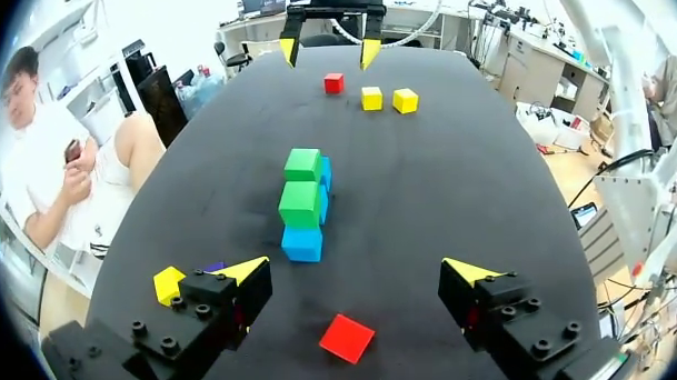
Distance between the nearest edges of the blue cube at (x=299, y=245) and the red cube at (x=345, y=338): 6.0cm
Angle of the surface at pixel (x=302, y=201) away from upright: 89°
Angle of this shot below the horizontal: 50°
